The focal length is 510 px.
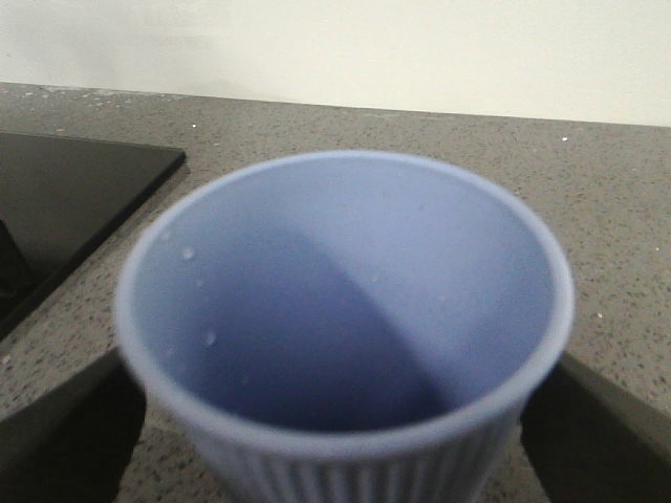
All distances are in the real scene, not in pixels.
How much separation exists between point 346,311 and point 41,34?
0.459 meters

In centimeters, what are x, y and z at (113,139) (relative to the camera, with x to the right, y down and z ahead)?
(-16.7, -7.5, 38.2)

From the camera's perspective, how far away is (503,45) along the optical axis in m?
0.352

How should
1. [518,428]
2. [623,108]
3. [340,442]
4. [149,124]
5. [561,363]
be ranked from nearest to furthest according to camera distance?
[340,442] < [561,363] < [518,428] < [623,108] < [149,124]

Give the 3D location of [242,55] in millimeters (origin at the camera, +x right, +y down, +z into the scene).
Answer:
(-77, -148, 412)

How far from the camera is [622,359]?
206 millimetres

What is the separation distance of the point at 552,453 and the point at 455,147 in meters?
0.275

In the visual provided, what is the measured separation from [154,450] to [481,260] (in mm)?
139

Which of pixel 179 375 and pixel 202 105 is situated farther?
pixel 202 105

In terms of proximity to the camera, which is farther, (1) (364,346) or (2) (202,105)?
(2) (202,105)

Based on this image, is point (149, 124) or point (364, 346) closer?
point (364, 346)

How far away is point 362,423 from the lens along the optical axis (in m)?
0.161

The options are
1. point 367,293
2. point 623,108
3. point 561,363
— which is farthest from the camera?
point 623,108

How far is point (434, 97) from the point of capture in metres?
0.387

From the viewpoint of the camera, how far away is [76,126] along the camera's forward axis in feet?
1.323

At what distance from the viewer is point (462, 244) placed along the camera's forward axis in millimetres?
122

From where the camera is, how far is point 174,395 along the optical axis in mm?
75

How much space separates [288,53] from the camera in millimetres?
401

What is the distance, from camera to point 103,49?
45.1 centimetres

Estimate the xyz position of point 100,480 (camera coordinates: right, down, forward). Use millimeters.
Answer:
(-39, 39, 84)

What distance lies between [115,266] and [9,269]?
49 mm

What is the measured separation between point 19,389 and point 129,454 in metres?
0.149
